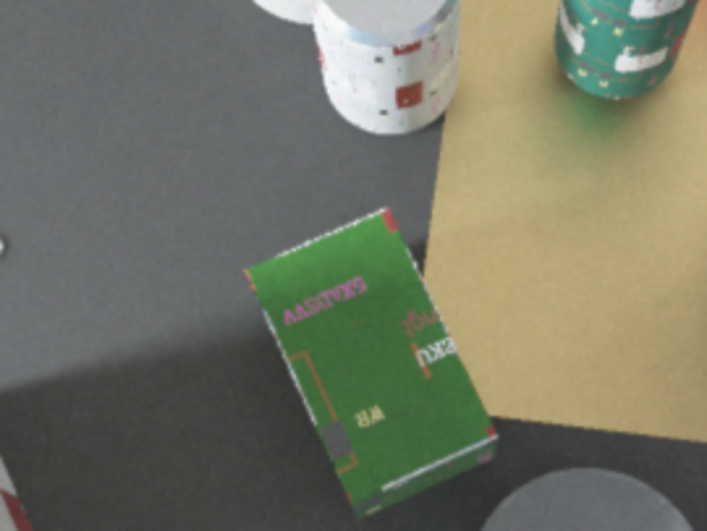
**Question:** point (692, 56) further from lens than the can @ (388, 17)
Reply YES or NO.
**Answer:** YES

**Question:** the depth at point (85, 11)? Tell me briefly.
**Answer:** Roughly 0.789 meters.

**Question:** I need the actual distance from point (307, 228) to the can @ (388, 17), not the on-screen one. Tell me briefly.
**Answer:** Close to 0.137 meters.

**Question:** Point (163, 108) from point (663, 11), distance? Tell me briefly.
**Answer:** Estimated: 0.280 meters.

